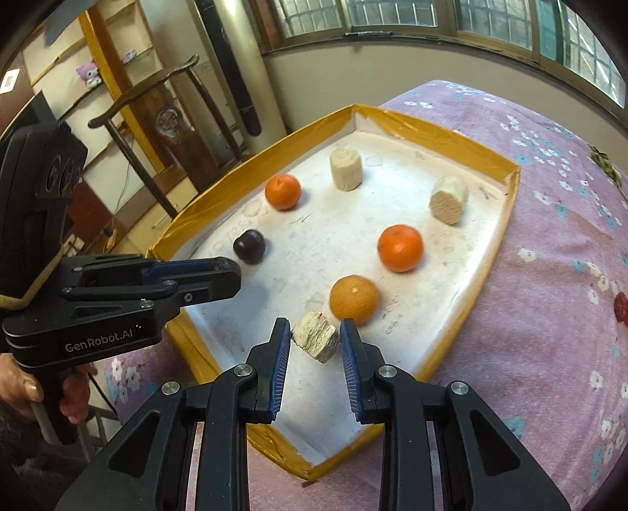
Question: which is nearer, the pale cut chunk at column 316, row 340 or the spot at pixel column 416, row 184
a: the spot at pixel column 416, row 184
b: the pale cut chunk at column 316, row 340
Answer: b: the pale cut chunk at column 316, row 340

Question: Which is farther away in this picture, the spot at pixel column 250, row 77 or the spot at pixel column 332, row 382?
a: the spot at pixel column 332, row 382
b: the spot at pixel column 250, row 77
Answer: b: the spot at pixel column 250, row 77

Question: How far apart are the spot at pixel column 331, row 296 and the pale cut chunk at column 316, row 340 in real space, point to point?
a: 8.7 centimetres
b: 4.3 centimetres
c: 17.9 centimetres
Answer: b: 4.3 centimetres

Question: What's the distance from my viewpoint to the spot at pixel column 424, row 306?
a: 15.5 centimetres
b: 6.6 centimetres
c: 23.7 centimetres
d: 10.1 centimetres
Answer: a: 15.5 centimetres

Question: Give me the depth of the spot at pixel column 407, row 379.
a: 7.2 centimetres
b: 4.7 centimetres
c: 10.9 centimetres
Answer: a: 7.2 centimetres

Question: i need the depth for the spot at pixel column 249, row 450
a: 40.3 centimetres
b: 18.1 centimetres
c: 12.1 centimetres
d: 27.0 centimetres
Answer: c: 12.1 centimetres

Question: how far between the spot at pixel column 407, row 379 and the spot at pixel column 249, row 450
a: 12.3 centimetres
b: 6.1 centimetres
Answer: a: 12.3 centimetres

Question: The spot at pixel column 331, row 296 is how far from the camera?
a: 15.1 centimetres
b: 69.4 centimetres
c: 7.0 centimetres
d: 32.4 centimetres
Answer: a: 15.1 centimetres

